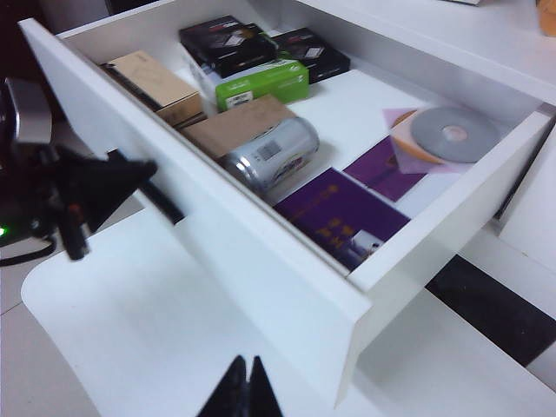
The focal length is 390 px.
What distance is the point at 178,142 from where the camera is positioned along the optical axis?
14.22 inches

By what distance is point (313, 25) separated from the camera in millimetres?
704

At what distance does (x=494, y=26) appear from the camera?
1.496ft

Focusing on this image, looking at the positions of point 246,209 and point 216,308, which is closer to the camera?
point 246,209

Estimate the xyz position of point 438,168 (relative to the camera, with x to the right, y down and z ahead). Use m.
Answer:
(0.204, -0.052, 0.520)

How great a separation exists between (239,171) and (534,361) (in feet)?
1.640

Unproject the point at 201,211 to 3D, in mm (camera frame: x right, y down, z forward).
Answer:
(-77, 4, 372)

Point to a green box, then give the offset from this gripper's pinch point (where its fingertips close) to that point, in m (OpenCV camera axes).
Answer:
(261, 85), offset (-0.023, -0.216, 0.483)

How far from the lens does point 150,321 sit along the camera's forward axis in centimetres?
56.5

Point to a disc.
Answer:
[453, 135]

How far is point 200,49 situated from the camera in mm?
607

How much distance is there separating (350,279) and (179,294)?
37.7 centimetres

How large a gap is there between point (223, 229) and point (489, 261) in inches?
15.35

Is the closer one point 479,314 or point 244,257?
point 244,257

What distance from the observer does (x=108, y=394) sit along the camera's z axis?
19.61 inches

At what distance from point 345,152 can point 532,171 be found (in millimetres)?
220

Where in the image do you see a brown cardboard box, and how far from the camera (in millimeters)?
(237,123), 547 millimeters

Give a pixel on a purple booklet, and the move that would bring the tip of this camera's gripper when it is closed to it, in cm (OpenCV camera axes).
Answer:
(344, 217), offset (8.0, -2.5, 36.4)

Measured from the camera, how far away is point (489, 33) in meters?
0.445

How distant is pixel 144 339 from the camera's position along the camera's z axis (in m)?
0.547

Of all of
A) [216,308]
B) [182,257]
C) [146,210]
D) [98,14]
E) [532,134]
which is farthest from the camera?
[98,14]
